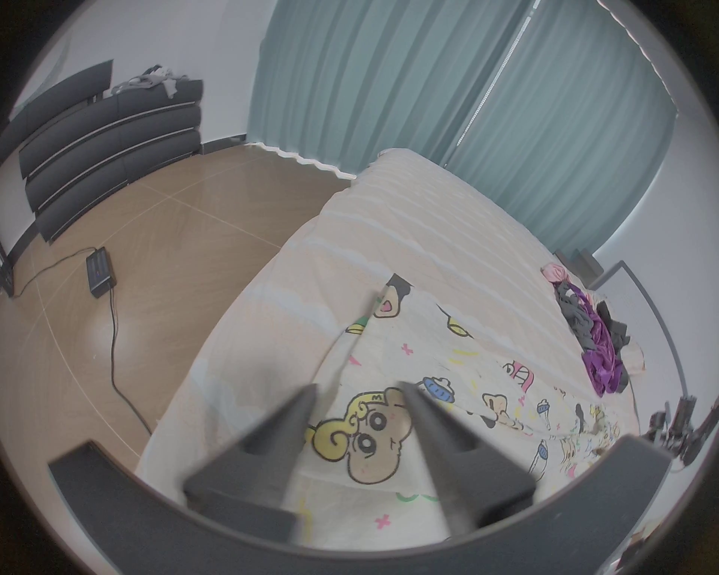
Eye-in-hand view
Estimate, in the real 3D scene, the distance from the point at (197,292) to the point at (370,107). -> 148.9 centimetres
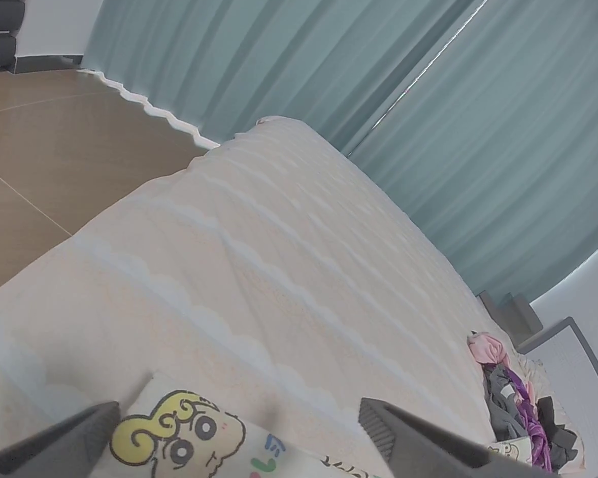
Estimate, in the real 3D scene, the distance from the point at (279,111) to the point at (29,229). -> 120.2 centimetres
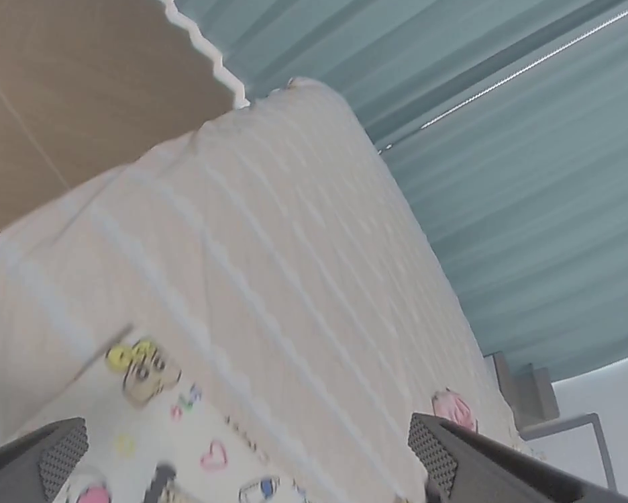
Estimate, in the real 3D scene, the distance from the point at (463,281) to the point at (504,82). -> 91.0 centimetres
